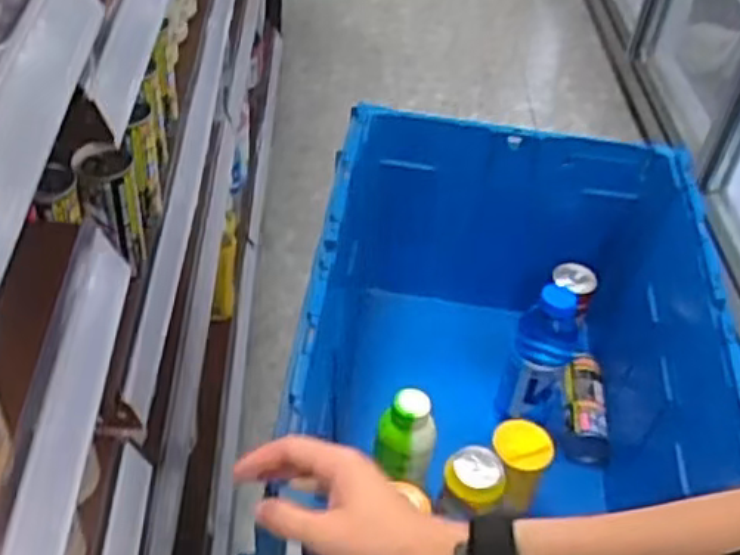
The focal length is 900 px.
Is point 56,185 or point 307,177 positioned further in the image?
point 307,177

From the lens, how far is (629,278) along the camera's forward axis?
1128 millimetres

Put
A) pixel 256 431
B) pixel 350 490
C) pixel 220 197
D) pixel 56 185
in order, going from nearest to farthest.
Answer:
pixel 350 490 → pixel 56 185 → pixel 220 197 → pixel 256 431

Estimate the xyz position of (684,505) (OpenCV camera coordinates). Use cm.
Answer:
(17.0, 12.3, 49.7)

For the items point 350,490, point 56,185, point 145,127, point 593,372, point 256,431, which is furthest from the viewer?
point 256,431

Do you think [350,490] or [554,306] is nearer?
[350,490]

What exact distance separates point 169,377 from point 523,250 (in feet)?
1.797

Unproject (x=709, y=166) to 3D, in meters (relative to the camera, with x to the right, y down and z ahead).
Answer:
(0.666, -0.220, 1.789)

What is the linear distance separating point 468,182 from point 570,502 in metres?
0.405

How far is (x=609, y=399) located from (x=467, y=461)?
0.747 ft

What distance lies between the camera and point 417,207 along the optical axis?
1156 mm

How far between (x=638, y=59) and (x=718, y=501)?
180.2 centimetres

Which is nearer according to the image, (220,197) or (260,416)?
(220,197)

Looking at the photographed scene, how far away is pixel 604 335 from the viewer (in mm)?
1133

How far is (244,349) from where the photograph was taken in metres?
1.683

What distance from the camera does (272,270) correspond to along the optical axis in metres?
1.868

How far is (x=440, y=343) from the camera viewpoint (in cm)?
120.0

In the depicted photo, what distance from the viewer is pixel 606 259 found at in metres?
1.151

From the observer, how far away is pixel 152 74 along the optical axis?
89.4cm

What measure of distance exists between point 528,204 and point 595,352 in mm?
203

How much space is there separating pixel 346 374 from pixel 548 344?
0.820 feet

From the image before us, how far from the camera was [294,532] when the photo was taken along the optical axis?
52.7cm

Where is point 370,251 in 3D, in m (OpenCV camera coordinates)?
(-0.001, -0.035, 1.199)
